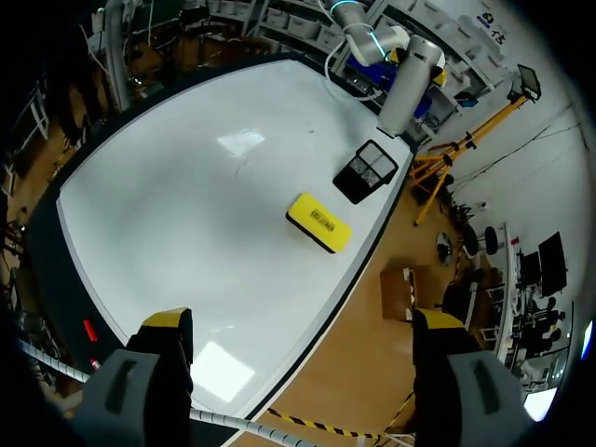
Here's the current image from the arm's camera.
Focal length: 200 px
Question: checking depth order, the spot at (453, 322) or the spot at (307, 326) nearer the camera?
Answer: The spot at (453, 322)

Question: Could you work out the distance between the spot at (237, 314) and the spot at (392, 231)? (Unit: centimeters)
Answer: About 148.4 cm

Question: Depth of the spot at (392, 231) from the viewer? (Unit: centimeters)
Answer: About 148.5 cm

Question: Give me the difference in range between the spot at (460, 315) and the spot at (255, 147), the first being farther. (Unit: centimeters)
Answer: About 64.8 cm

Question: Camera distance of the spot at (165, 209)? (Unit: centimeters)
Answer: About 26.0 cm

